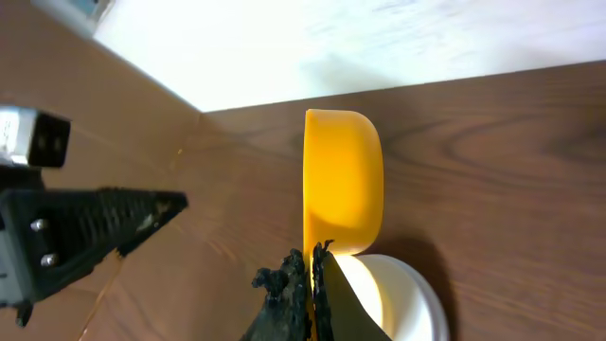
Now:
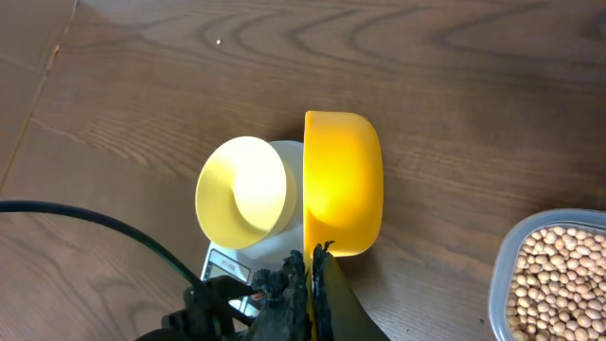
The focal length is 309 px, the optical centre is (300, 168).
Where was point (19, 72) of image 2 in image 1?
[151, 171]
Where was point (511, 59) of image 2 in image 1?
out of view
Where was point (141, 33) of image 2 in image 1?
[246, 140]
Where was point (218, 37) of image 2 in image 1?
hidden
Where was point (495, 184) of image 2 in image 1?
out of view
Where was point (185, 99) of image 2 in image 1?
[278, 201]
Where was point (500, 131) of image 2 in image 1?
out of view
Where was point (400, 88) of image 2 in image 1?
[514, 203]
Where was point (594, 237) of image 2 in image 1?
out of view
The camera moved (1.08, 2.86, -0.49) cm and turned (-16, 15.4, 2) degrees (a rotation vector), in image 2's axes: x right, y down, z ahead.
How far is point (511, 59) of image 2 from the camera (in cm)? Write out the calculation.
Same point in image 1: out of view, so can't triangulate
Depth by eye ≈ 30.7 cm
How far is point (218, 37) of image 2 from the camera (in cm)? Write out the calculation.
Same point in image 1: hidden, so can't triangulate
Depth by eye ≈ 51.2 cm
